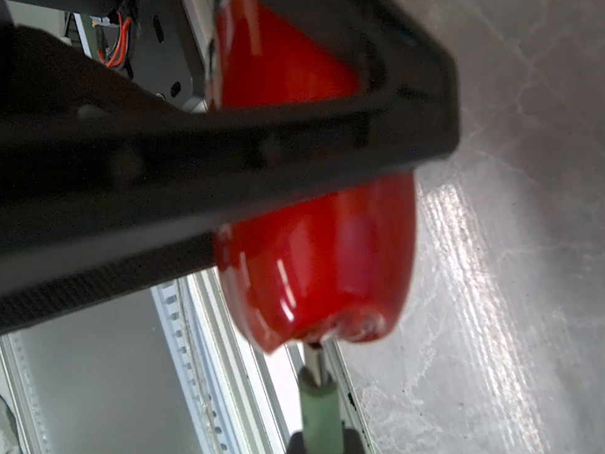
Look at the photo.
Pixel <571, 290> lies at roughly 14 cm from the camera.
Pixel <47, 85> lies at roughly 10 cm from the camera.
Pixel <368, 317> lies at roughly 7 cm from the camera.
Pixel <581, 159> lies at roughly 13 cm from the camera.
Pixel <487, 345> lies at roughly 16 cm from the camera.
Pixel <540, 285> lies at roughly 14 cm from the camera.
